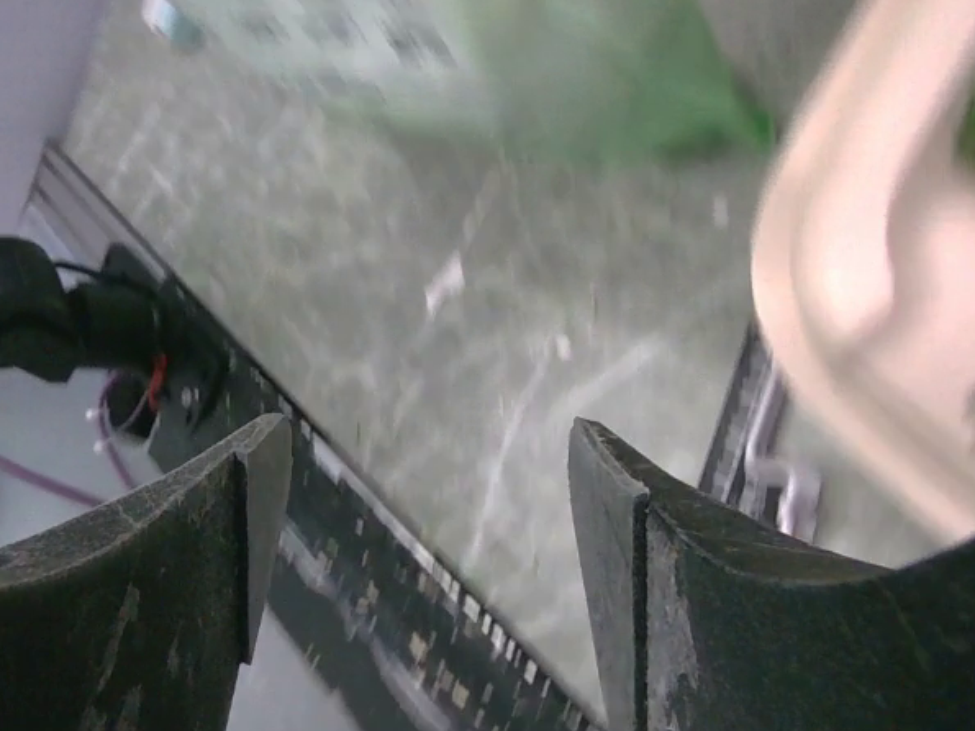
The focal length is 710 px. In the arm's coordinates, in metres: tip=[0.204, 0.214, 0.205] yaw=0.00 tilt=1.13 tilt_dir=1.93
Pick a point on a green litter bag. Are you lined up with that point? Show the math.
Green litter bag: pixel (390, 23)
Going straight down, the gripper lands at: (715, 438)
Error right in the picture ≈ -0.049 m
Error up in the picture ≈ 0.132 m
Picture right, in the arm's axes = (cos(yaw), sin(yaw)) = (cos(0.00), sin(0.00)) = (1.000, 0.000)
Picture up, in the arm's axes = (-sin(yaw), cos(yaw)) = (0.000, 1.000)
Move = error right · picture right + error up · picture up = -0.049 · (1.000, 0.000) + 0.132 · (0.000, 1.000) = (-0.049, 0.132) m
Goal = tip + move = (0.204, 0.214) + (-0.049, 0.132) = (0.155, 0.346) m
Length of the move = √((-0.049)² + 0.132²) = 0.141 m
Lined up (within 0.02 m)? 0.141 ≥ 0.02, so no
